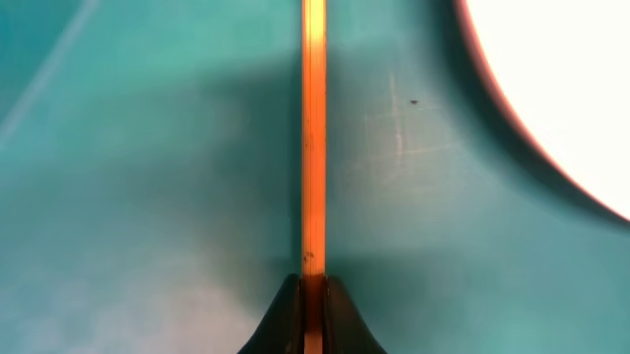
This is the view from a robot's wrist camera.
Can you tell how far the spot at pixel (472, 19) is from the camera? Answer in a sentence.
Seen from the camera, the spot at pixel (472, 19) lies at a depth of 9.7 cm.
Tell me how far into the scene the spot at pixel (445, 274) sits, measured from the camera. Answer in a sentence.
The spot at pixel (445, 274) has a depth from the camera of 10.9 cm.
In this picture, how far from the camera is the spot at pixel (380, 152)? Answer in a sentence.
The depth at the spot at pixel (380, 152) is 10.5 cm.
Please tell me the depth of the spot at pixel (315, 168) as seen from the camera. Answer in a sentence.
The z-distance from the camera to the spot at pixel (315, 168) is 10.1 cm.
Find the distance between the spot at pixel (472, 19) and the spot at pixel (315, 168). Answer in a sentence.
The direct distance between the spot at pixel (472, 19) and the spot at pixel (315, 168) works out to 6.7 cm.
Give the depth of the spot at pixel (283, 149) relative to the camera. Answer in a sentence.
The camera sees the spot at pixel (283, 149) at a depth of 10.5 cm.
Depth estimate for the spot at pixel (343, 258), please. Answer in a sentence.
The depth at the spot at pixel (343, 258) is 10.7 cm.
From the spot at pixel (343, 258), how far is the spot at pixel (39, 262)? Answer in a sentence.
The distance separating the spot at pixel (343, 258) and the spot at pixel (39, 262) is roughly 10.5 cm.
